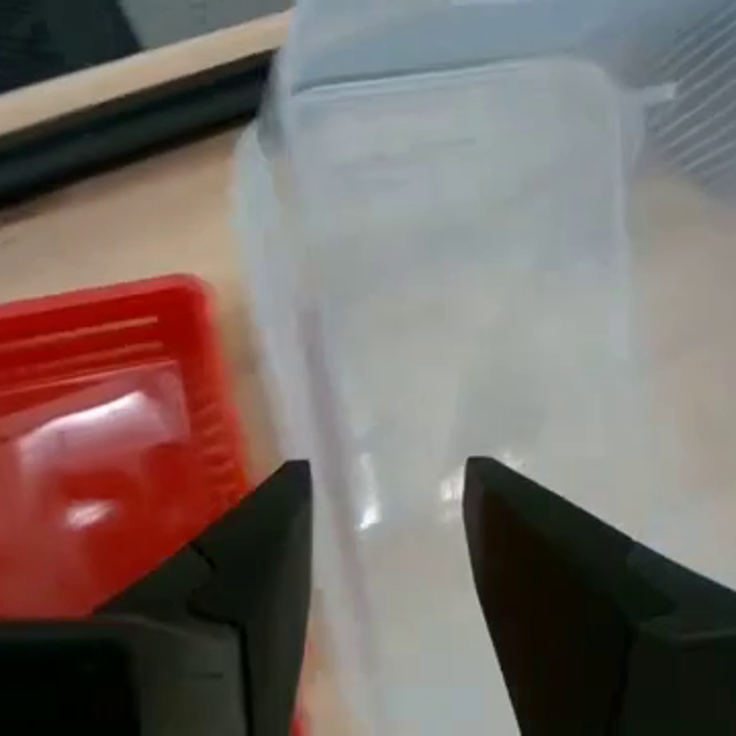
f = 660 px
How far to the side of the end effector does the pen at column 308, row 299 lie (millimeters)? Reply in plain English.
I don't see a pen.
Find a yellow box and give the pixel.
I can't find the yellow box in this picture.
